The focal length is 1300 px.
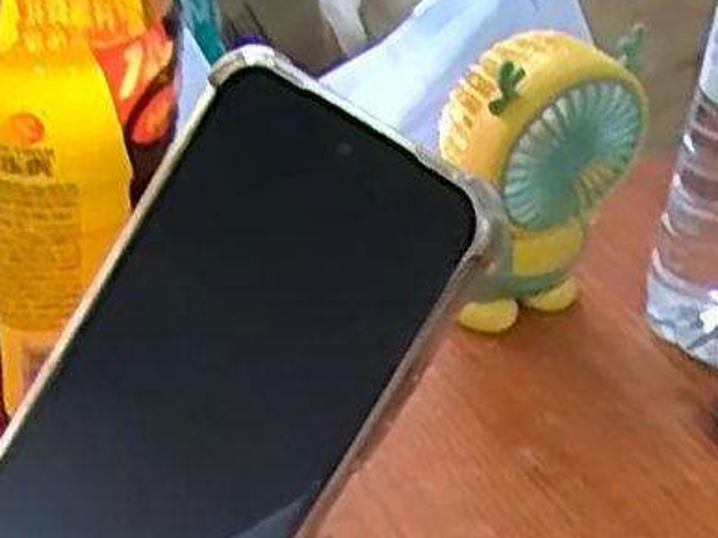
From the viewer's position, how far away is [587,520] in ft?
1.384

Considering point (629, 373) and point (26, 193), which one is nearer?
point (26, 193)

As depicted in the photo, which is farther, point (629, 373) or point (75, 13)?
point (629, 373)

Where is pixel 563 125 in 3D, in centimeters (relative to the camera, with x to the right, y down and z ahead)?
(6.8, -4.8, 43.9)

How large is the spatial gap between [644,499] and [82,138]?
218 mm

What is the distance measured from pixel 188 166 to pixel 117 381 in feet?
0.221

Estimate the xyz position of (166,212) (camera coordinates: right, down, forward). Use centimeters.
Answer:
(-4.7, -1.4, 31.3)

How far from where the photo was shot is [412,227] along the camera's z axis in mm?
360

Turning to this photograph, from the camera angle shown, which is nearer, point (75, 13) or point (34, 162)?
point (34, 162)

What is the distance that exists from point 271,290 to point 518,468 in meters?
0.129

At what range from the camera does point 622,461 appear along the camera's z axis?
17.56 inches

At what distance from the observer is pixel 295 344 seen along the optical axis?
36.8cm

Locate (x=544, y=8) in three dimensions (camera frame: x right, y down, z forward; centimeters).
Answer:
(10.6, -15.1, 75.3)

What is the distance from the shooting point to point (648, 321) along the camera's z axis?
1.646 ft

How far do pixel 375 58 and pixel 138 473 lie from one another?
0.345m

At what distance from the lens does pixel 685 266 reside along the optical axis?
0.484 meters

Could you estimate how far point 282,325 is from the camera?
363 mm

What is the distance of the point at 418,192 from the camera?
1.151 feet

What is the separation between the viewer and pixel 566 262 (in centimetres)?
48.3

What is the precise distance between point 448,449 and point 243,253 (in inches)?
5.12

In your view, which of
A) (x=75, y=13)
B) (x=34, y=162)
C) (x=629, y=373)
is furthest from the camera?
(x=629, y=373)

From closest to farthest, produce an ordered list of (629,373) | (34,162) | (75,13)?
(34,162) < (75,13) < (629,373)

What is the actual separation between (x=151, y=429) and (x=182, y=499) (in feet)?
0.103
